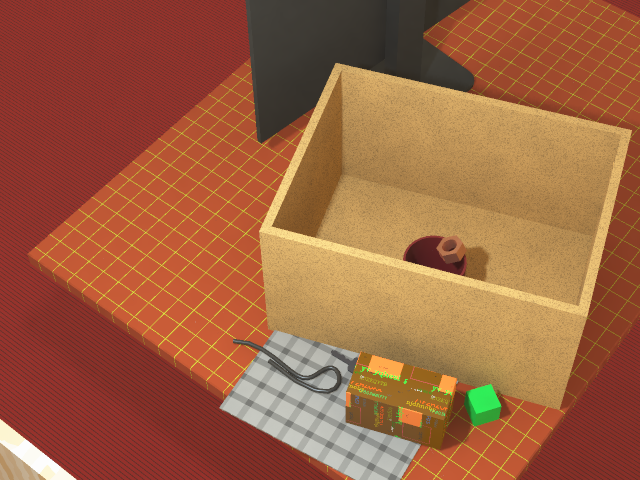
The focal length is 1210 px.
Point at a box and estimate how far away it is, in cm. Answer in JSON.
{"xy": [400, 400], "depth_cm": 147.6}
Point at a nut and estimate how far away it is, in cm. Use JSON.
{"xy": [449, 245], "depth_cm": 161.4}
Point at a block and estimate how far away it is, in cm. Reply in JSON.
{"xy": [482, 405], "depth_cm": 152.4}
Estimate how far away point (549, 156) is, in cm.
162.0
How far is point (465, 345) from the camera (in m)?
1.51
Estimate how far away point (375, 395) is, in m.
1.48
